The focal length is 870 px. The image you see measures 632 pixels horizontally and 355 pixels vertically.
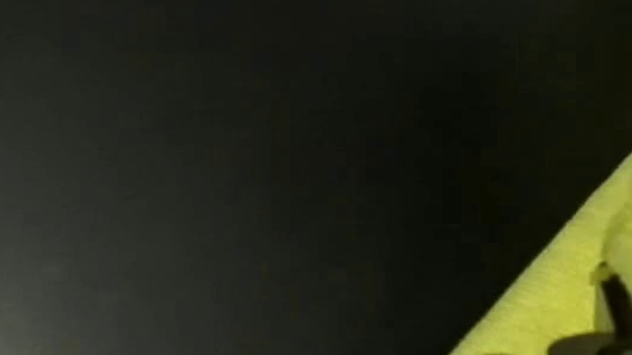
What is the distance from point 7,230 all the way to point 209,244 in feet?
0.148

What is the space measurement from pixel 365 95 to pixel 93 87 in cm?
6.1

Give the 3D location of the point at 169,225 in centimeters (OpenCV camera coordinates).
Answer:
(-3.4, 1.2, 21.8)

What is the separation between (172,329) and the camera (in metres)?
0.222

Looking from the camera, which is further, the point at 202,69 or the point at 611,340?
the point at 202,69

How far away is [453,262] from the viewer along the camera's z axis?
216mm

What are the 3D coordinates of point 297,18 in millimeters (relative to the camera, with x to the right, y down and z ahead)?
(-4, -37, 209)

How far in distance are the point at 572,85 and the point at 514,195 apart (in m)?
0.031

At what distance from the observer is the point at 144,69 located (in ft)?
0.697

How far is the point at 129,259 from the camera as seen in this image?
0.220 m

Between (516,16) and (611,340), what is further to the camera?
(516,16)

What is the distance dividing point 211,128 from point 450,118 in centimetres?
5.6

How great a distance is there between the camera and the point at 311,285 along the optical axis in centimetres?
21.9

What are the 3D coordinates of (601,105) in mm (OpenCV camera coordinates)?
(70, -18, 208)

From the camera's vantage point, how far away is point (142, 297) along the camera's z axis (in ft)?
0.725

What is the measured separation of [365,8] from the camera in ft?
0.683

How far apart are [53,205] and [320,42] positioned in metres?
0.073

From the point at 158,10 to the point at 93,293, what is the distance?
0.069 metres

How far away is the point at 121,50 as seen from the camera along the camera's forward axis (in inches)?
8.35

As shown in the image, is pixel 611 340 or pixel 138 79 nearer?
pixel 611 340

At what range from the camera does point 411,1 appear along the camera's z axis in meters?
0.207
